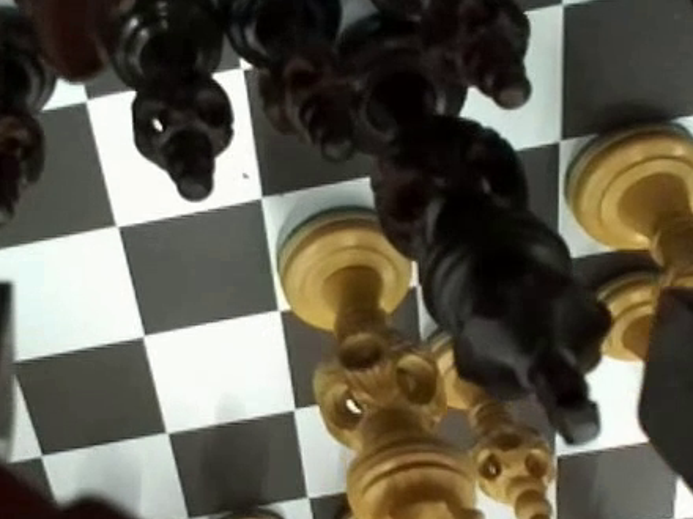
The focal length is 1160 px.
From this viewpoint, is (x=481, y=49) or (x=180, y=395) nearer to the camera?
(x=481, y=49)

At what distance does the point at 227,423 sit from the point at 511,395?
0.159 metres

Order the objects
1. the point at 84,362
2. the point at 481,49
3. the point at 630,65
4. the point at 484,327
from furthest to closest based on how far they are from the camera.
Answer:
the point at 84,362
the point at 630,65
the point at 481,49
the point at 484,327

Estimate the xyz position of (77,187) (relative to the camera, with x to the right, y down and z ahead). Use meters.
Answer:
(-0.069, -0.018, 0.293)

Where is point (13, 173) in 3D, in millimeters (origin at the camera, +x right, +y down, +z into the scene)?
(-67, -17, 226)

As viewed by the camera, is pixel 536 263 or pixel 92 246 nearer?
pixel 536 263

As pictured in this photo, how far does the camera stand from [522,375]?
8.13 inches

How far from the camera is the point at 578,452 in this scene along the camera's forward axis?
38.9 centimetres

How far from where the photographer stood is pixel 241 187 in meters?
0.304

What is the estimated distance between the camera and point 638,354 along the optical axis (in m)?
0.344

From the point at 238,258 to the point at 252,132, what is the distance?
0.040 meters

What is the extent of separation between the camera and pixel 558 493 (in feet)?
1.311

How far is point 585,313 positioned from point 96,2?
98 mm

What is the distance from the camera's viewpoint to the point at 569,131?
0.314 meters

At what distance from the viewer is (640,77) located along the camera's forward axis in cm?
30.9

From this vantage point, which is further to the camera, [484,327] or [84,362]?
[84,362]

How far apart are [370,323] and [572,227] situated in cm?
7.3

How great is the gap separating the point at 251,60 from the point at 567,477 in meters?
0.194

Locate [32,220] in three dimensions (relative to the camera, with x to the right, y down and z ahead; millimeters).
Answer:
(-83, -10, 297)

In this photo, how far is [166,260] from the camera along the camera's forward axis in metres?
0.313

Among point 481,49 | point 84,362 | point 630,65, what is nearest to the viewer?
point 481,49

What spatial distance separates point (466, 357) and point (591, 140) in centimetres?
12.5

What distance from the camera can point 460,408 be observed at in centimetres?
34.9
